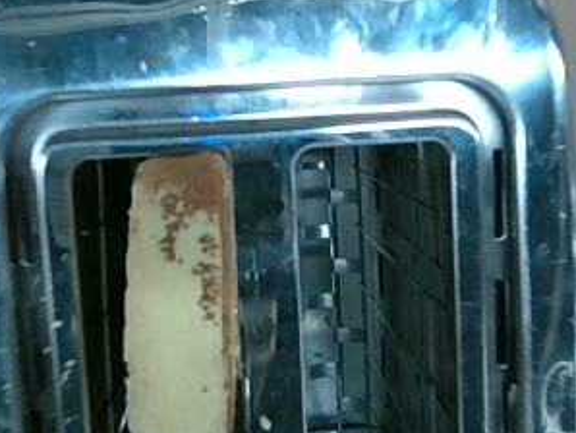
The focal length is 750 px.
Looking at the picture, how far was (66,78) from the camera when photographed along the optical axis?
164 mm

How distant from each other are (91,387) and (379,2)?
0.376 feet

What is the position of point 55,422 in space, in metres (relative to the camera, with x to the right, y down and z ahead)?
(-0.057, 0.050, 0.183)

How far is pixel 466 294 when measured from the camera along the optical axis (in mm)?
188

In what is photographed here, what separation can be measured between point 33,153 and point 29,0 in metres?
0.035

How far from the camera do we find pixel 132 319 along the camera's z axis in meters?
0.133

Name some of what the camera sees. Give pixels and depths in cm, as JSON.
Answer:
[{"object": "grainy toast", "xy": [182, 321], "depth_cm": 13.3}]

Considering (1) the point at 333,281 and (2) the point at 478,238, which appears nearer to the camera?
(2) the point at 478,238

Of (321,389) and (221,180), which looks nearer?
(221,180)

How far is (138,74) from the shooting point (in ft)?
0.540

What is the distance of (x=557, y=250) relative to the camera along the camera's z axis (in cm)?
18.2

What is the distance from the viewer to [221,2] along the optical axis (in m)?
0.163

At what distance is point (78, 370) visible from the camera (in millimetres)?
182

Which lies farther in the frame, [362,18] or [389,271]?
[389,271]

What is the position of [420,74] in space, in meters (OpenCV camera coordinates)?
(0.030, -0.032, 0.170)

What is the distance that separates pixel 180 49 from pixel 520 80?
78 mm

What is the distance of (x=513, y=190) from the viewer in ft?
0.588
